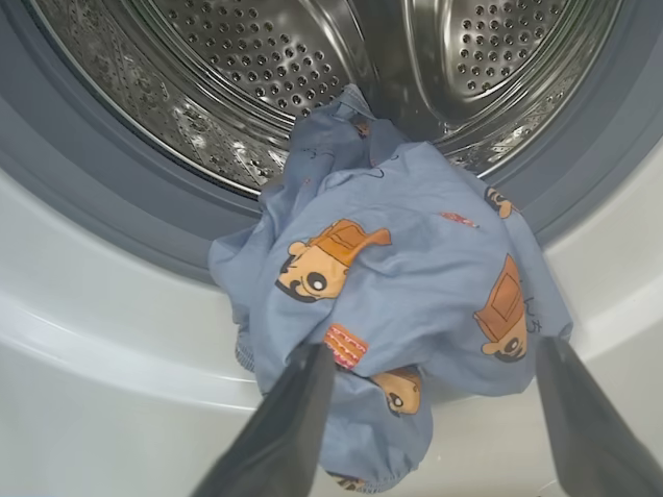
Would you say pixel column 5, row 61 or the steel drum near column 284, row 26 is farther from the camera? steel drum near column 284, row 26
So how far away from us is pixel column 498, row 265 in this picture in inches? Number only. 8.6
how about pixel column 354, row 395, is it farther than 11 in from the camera no
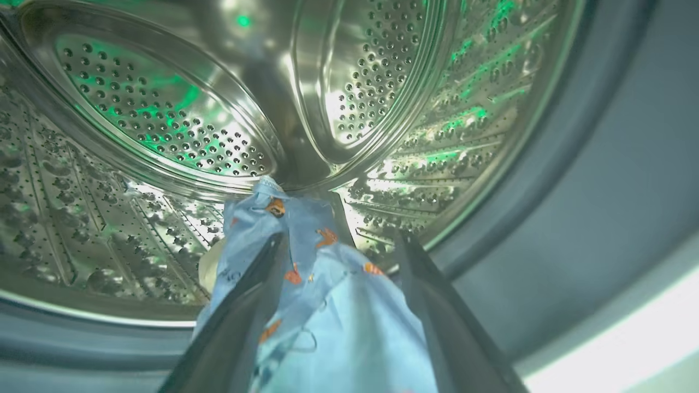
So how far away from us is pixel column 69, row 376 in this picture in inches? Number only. 4.7
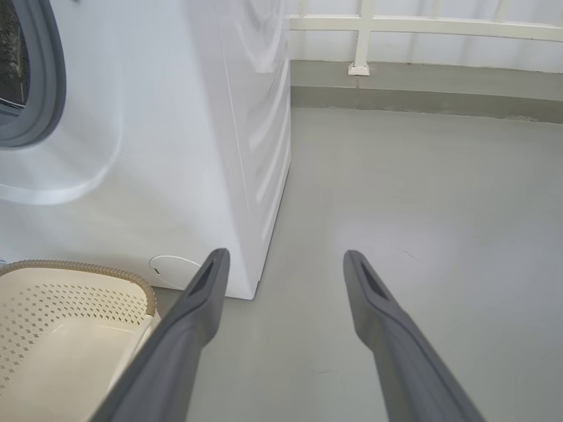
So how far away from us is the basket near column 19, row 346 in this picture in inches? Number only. 16.5
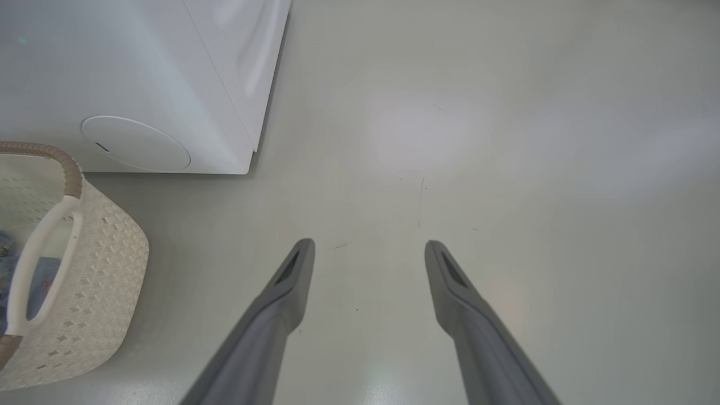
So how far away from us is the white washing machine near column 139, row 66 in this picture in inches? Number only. 8.4
